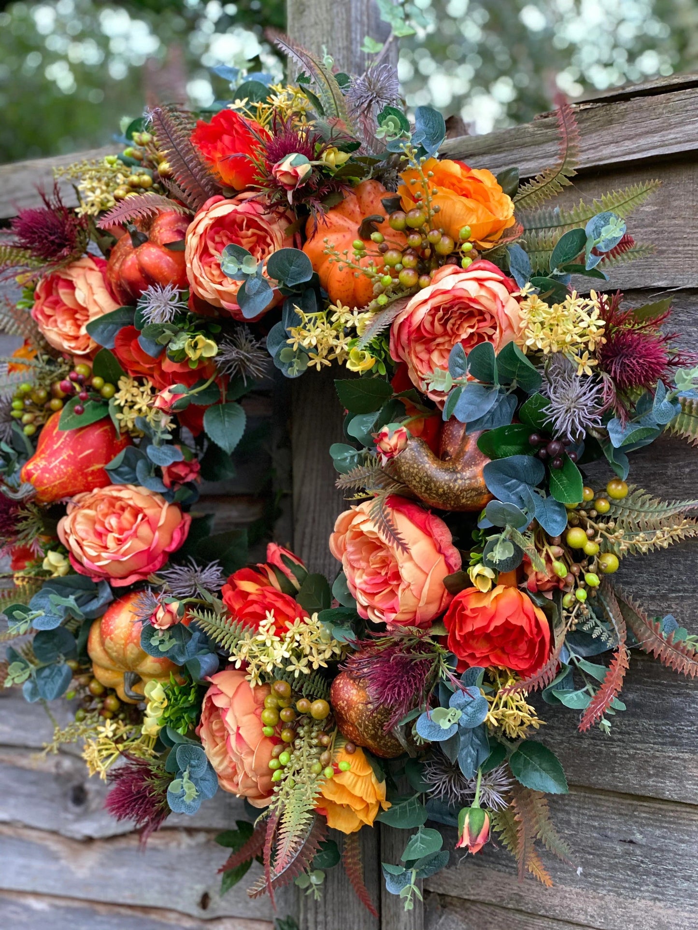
**Measured side to side, is the orange pumpkin seen at (344, 239) larger than 7 inches? Format: JSON**
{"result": false}

**How wide must the gripper open to fit around the burgundy thistle seen at (394, 673) in inches? Format: JSON**
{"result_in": 2.7}

**Can you estimate how far the yellow flower cluster seen at (286, 648) is from the orange ranunculus seen at (453, 320) in inches? Format: JSON**
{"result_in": 10.8}

**Longest visible extent of the reddish fern leaf seen at (614, 666) in inches? Format: JSON**
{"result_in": 3.7}

**What would the yellow flower cluster seen at (286, 648) measure tip to tip in inches? Format: JSON**
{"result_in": 3.4}

**the brown speckled gourd seen at (446, 471), width
I need it in inches. Format: JSON**
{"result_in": 2.5}

